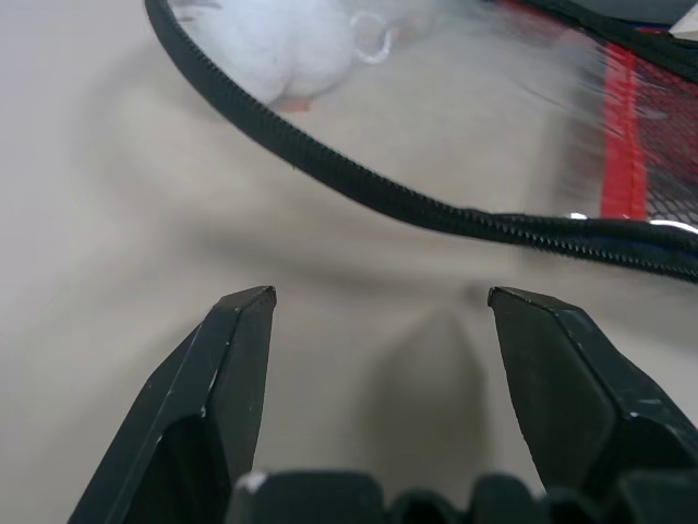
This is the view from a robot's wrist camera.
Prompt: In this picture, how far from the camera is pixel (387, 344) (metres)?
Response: 0.119

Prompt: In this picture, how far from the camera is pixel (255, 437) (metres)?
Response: 0.078

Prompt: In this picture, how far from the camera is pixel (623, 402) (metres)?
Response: 0.060

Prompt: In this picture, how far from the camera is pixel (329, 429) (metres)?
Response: 0.104

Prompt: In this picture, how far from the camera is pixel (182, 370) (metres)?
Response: 0.065

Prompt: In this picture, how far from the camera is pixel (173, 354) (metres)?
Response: 0.069

